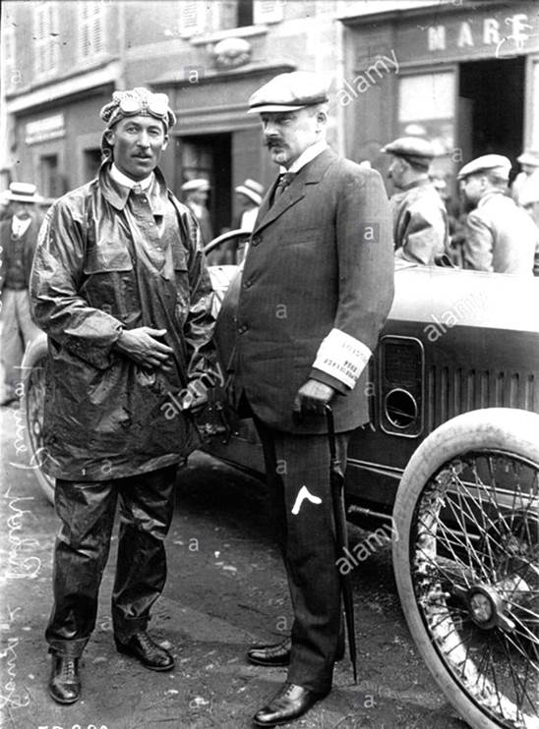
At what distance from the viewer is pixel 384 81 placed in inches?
448

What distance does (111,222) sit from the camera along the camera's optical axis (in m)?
3.04

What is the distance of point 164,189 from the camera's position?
3.23 meters

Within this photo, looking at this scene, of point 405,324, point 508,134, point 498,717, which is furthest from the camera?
point 508,134

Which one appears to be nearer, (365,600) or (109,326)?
(109,326)

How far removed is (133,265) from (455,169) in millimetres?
8439

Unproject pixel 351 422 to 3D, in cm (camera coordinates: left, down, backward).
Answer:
(-25, 18, -286)

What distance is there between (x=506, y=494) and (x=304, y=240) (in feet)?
3.27

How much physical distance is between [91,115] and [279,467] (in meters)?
13.8

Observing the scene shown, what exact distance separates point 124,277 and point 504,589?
152 cm

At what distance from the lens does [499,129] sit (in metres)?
10.3

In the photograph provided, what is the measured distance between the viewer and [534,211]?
548 centimetres

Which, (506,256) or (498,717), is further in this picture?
(506,256)

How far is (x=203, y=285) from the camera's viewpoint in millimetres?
3348

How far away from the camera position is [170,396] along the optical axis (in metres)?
3.14

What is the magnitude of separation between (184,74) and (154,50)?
2.17 feet

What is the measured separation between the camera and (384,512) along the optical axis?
354cm

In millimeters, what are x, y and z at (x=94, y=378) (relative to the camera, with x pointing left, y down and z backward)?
(565, 46, -3020)

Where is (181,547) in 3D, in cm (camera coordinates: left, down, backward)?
(42, 87, -444)

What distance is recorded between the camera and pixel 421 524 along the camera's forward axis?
2.80m

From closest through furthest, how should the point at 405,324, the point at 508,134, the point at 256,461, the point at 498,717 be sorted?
the point at 498,717
the point at 405,324
the point at 256,461
the point at 508,134

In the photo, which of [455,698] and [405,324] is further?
[405,324]

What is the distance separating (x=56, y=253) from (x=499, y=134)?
8.30m
